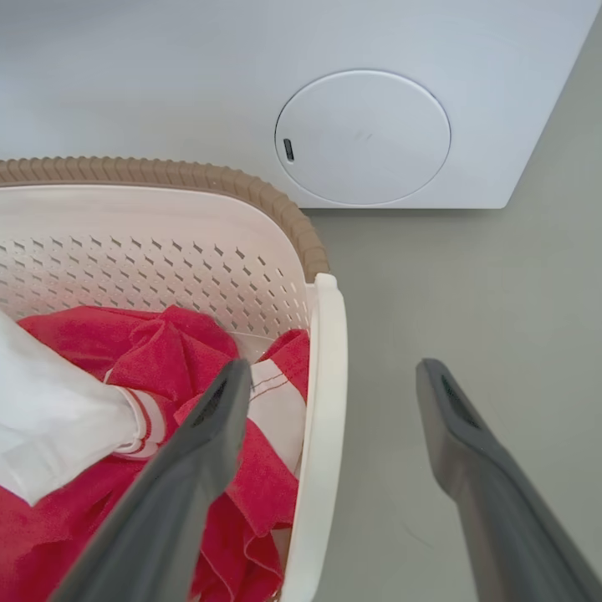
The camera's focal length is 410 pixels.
Is the round cover seen at (x=364, y=138) under 5 centimeters across?
nope
Compared with the round cover seen at (x=364, y=138), is the white washing machine seen at (x=127, y=84) further right or left in the photo?
left
